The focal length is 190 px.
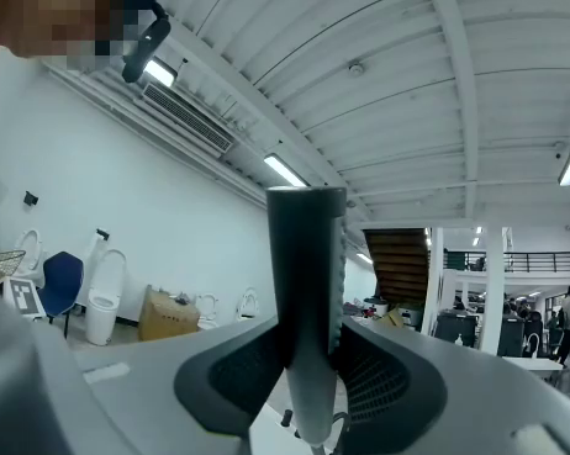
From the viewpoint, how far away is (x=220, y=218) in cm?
314.6

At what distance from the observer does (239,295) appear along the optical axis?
10.832 feet

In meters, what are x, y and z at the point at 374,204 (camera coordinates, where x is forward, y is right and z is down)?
(2.960, 1.529, -0.411)

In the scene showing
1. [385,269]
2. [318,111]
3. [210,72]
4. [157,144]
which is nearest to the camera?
[210,72]

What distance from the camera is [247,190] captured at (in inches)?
120.57

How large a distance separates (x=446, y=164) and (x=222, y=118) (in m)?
2.74

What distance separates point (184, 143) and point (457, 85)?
2.99 metres

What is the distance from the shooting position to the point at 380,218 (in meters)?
3.26

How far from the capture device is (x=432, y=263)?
8.217 ft

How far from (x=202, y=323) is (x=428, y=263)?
4.21 m

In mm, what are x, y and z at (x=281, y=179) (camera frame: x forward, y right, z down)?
(3199, -64, -835)

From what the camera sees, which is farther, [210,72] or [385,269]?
[385,269]

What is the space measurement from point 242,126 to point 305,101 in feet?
3.10

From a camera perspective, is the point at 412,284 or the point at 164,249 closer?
the point at 164,249

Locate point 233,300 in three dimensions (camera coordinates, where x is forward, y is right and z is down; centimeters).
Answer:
(322.2, -93.8, 129.5)

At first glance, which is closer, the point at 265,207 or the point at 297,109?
the point at 297,109

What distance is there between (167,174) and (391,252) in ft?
14.47

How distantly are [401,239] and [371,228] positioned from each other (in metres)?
0.66

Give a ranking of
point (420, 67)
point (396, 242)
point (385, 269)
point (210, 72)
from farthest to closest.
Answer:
point (385, 269), point (396, 242), point (210, 72), point (420, 67)

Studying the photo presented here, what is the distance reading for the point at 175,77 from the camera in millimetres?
1358

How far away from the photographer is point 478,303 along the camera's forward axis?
187.03 inches

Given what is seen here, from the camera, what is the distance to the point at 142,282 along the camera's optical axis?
2319 millimetres

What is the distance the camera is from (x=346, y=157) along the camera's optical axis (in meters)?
2.16
